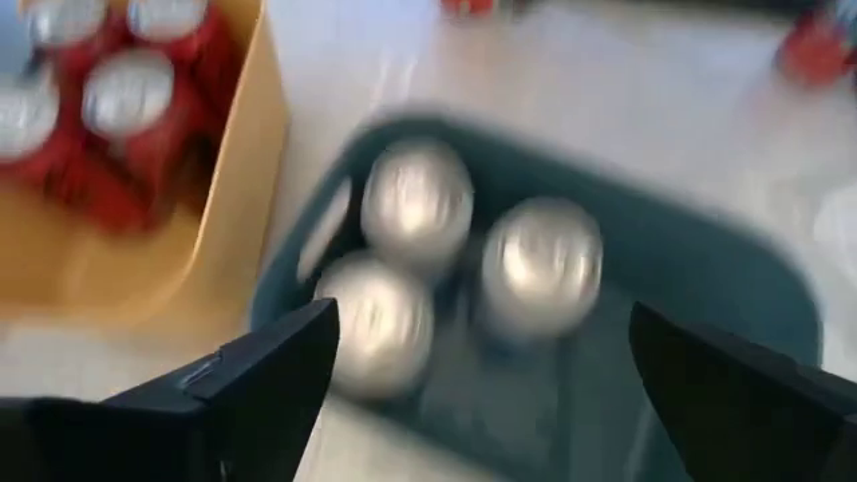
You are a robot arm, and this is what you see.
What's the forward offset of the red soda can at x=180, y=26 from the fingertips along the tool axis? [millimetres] 227 millimeters
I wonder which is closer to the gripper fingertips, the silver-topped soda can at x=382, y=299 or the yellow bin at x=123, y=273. the silver-topped soda can
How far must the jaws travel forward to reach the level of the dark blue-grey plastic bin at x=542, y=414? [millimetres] 153 millimeters
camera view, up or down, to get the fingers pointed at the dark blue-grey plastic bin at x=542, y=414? down
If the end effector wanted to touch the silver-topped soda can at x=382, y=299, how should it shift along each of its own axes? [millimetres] 35 millimeters left, 43 millimeters down, 95 millimeters forward
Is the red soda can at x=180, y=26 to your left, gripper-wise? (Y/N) Y
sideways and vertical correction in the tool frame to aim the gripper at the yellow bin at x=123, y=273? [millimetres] 259 millimeters left, 84 millimeters down
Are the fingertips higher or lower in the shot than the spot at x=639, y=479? higher
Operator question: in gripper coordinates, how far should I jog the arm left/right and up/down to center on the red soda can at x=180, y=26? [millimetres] 182 millimeters left, 96 millimeters up
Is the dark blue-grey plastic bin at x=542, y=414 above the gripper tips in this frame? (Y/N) N
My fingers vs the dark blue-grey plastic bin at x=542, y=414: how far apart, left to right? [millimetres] 68 millimeters right
